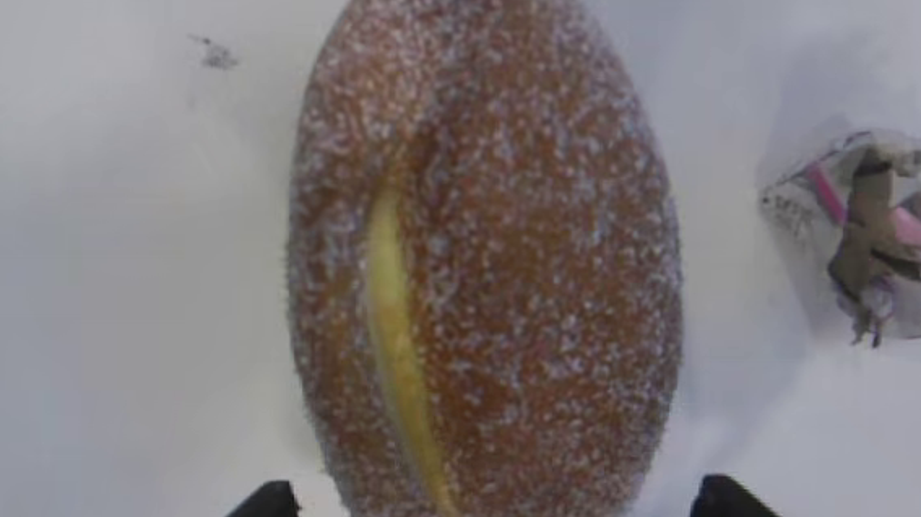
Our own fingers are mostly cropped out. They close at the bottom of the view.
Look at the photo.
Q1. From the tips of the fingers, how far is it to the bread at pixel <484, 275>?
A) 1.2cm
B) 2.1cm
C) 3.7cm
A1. C) 3.7cm

